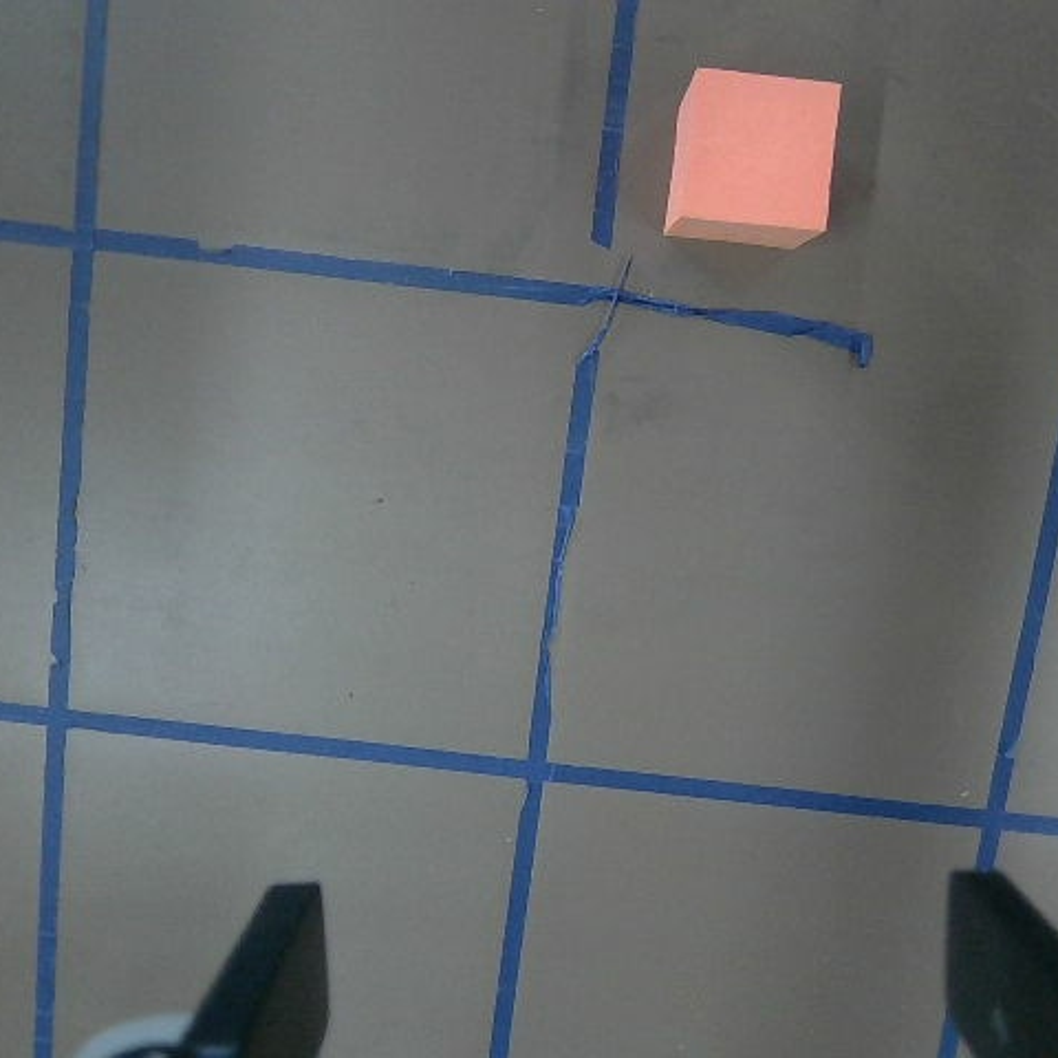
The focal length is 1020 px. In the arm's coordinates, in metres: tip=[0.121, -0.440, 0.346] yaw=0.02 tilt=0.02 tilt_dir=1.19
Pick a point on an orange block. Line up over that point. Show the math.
Orange block: pixel (752, 170)
Going straight down, the gripper lands at: (577, 591)
Offset right in the picture ≈ 0.076 m
Offset up in the picture ≈ 0.185 m
Picture right, in the arm's axes = (cos(yaw), sin(yaw)) = (cos(0.02), sin(0.02)) = (1.000, 0.020)
Picture up, in the arm's axes = (-sin(yaw), cos(yaw)) = (-0.020, 1.000)
Move = offset right · picture right + offset up · picture up = 0.076 · (1.000, 0.020) + 0.185 · (-0.020, 1.000) = (0.072, 0.187) m
Goal = tip + move = (0.121, -0.440) + (0.072, 0.187) = (0.193, -0.253) m
Distance to move = √(0.072² + 0.187²) = 0.200 m
Lined up before moving (within 0.02 m)? 0.200 ≥ 0.02, so no
